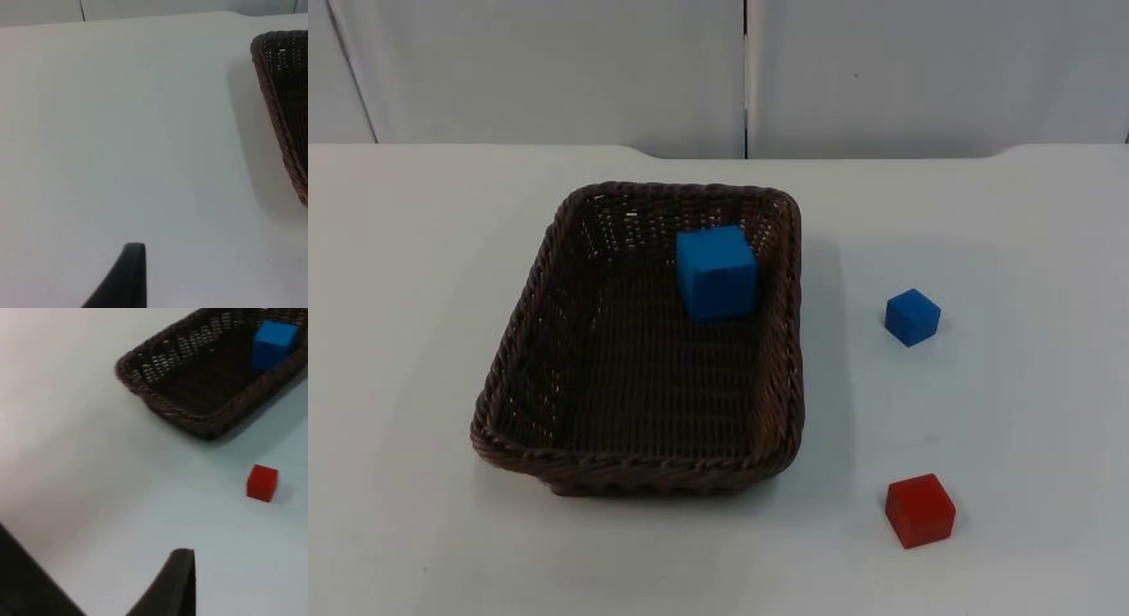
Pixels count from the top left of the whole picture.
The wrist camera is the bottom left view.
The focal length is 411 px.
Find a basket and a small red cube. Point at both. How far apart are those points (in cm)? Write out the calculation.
Basket: pixel (166, 409), depth ≈ 50.0 cm
Small red cube: pixel (262, 483), depth ≈ 45.3 cm
Gap across the image ≈ 14.0 cm
Depth gap = 50.0 - 45.3 = 4.7 cm
Total distance = sqrt(gap across the image^2 + depth gap^2) = sqrt(14.0^2 + 4.7^2) = 14.8 cm
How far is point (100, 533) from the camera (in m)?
0.460
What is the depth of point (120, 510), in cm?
47.9
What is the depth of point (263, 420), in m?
0.563
